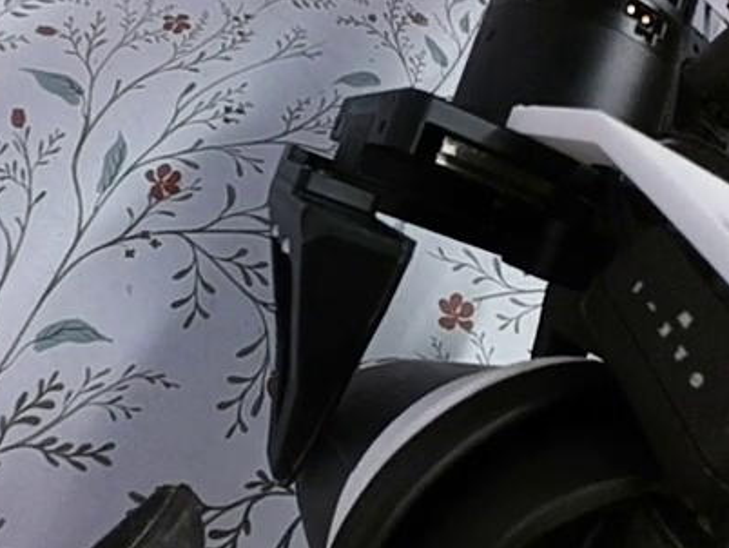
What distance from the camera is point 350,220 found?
0.124 meters

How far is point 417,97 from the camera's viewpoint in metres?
0.117

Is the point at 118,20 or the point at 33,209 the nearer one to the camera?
the point at 33,209

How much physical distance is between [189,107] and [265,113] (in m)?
0.034

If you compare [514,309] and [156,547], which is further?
[514,309]

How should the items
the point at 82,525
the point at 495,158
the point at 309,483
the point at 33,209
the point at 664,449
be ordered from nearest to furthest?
the point at 664,449
the point at 495,158
the point at 309,483
the point at 82,525
the point at 33,209

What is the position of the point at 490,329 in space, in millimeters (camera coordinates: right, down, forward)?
(55, 24, 265)

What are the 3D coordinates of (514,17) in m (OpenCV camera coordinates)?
(0.036, -0.062, 0.139)

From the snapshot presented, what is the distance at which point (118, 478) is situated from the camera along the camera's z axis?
7.21 inches

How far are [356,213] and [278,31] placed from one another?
0.635ft

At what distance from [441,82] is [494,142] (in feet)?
0.705

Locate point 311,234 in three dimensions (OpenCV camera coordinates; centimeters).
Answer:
(-1.0, -0.8, 12.0)

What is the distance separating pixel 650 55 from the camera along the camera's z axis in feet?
0.433

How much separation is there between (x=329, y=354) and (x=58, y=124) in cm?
16.4

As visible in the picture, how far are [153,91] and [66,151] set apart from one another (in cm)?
4.8

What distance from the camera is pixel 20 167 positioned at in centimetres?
20.9

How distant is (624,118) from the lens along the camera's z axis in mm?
133

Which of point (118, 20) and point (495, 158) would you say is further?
point (118, 20)

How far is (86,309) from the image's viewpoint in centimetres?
20.0

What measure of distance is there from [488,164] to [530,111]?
0.046ft

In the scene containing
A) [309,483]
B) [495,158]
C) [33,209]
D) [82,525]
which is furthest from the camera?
[33,209]

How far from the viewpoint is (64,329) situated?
19.5 centimetres

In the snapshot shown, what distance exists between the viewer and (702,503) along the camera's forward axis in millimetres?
65
